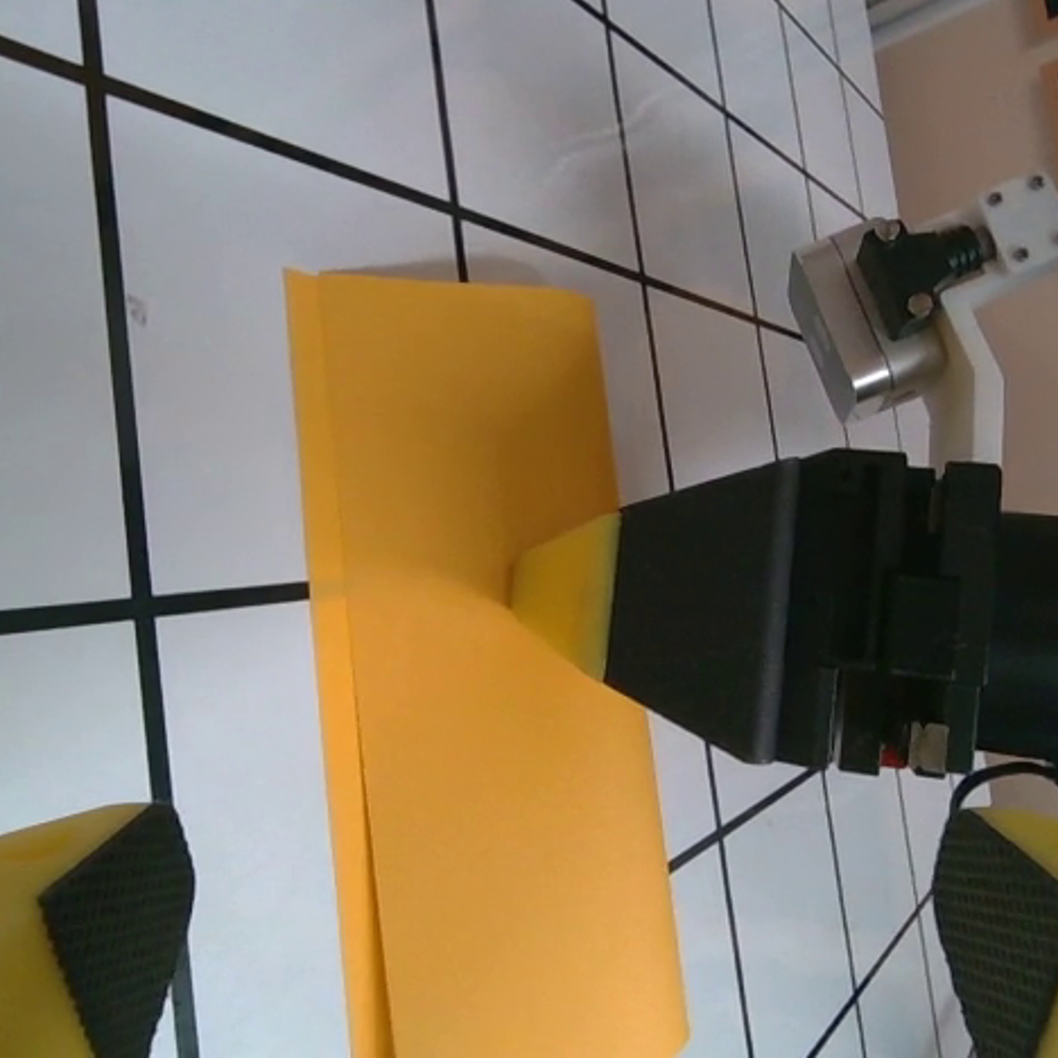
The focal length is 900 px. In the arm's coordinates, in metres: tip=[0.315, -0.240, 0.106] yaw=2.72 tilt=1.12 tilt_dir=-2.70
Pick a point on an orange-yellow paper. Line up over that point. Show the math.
Orange-yellow paper: pixel (505, 912)
Spot straight below the gripper: (99, 820)
Offset right in the image ≈ 0.100 m
Offset up in the image ≈ -0.023 m
Image right, in the arm's axes = (cos(yaw), sin(yaw)) = (cos(2.72), sin(2.72)) = (-0.912, 0.409)
Image up, in the arm's axes = (-sin(yaw), cos(yaw)) = (-0.409, -0.912)
Move = offset right * image right + offset up * image up = 0.100 * (-0.912, 0.409) + (-0.023) * (-0.409, -0.912) = (-0.082, 0.062) m
New position = tip + move = (0.315, -0.240) + (-0.082, 0.062) = (0.233, -0.178) m
Distance to move = sqrt((-0.082)^2 + 0.062^2) = 0.103 m
Lined up before the move (within 0.02 m)? 0.103 >= 0.02, so no
